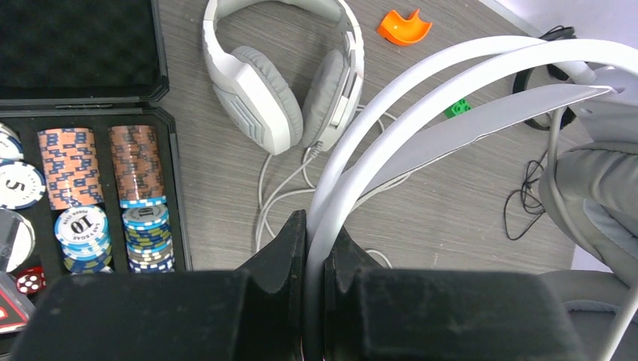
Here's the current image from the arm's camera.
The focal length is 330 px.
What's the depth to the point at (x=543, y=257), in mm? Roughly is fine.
646
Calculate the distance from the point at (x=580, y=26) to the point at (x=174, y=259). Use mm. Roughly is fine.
759
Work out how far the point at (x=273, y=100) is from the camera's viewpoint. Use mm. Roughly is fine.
310
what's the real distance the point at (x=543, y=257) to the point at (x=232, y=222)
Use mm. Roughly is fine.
618
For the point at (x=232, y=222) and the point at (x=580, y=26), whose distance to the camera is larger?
point at (x=580, y=26)
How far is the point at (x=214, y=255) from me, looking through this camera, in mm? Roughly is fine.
391
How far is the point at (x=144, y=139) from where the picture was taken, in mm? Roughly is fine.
297
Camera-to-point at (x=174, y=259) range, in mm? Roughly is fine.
326
